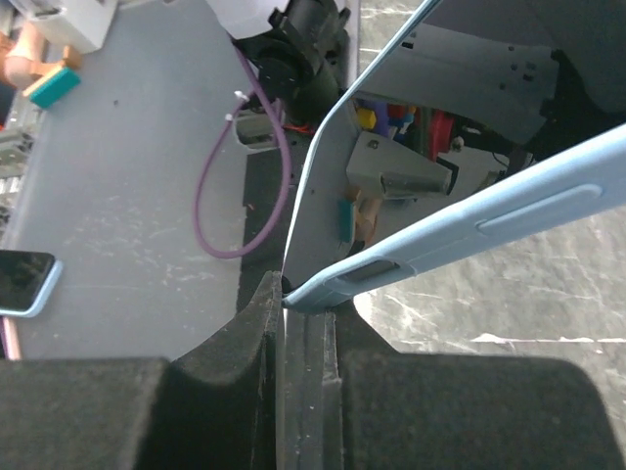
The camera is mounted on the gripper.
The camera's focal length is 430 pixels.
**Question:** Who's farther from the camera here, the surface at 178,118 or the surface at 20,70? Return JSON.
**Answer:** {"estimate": "surface at 20,70"}

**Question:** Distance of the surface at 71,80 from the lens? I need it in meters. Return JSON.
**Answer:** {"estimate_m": 0.661}

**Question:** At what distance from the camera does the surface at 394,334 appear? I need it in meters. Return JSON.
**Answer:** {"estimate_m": 0.369}

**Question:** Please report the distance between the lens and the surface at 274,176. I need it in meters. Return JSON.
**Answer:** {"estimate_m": 0.465}

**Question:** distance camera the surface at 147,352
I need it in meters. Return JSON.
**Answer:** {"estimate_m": 0.450}

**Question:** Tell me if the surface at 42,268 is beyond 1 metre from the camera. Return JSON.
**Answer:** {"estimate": false}

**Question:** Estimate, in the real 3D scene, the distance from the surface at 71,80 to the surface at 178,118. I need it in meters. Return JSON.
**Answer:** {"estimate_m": 0.241}

